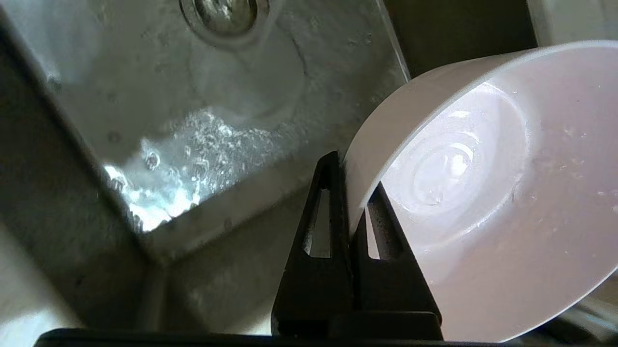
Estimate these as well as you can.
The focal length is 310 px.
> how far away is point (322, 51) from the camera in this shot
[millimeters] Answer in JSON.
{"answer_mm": 476}
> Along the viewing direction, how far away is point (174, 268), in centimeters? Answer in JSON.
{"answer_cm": 38.8}
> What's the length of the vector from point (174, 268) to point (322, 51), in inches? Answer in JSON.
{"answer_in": 14.5}
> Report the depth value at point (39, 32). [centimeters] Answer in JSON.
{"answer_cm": 34.6}
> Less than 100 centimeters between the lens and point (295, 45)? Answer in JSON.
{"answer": true}
